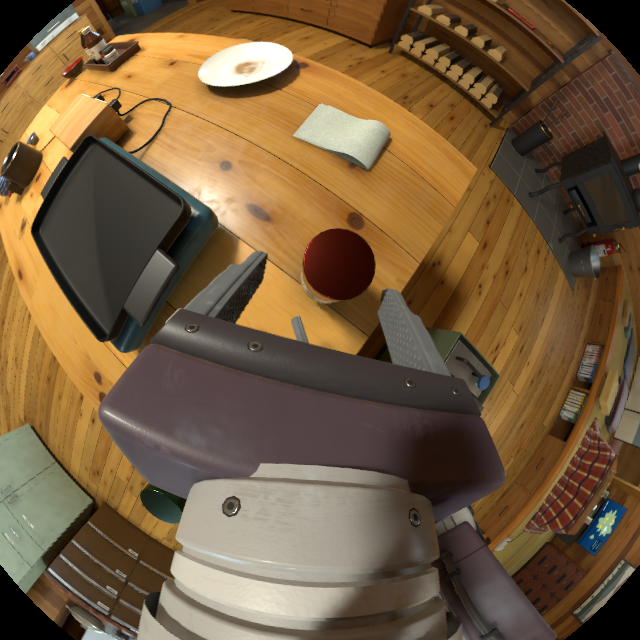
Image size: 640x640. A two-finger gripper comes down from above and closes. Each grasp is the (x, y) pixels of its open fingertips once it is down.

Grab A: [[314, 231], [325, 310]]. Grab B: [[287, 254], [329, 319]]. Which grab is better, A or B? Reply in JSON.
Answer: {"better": "A", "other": "slips"}

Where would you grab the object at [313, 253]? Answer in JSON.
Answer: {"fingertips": [[305, 240], [364, 296]]}

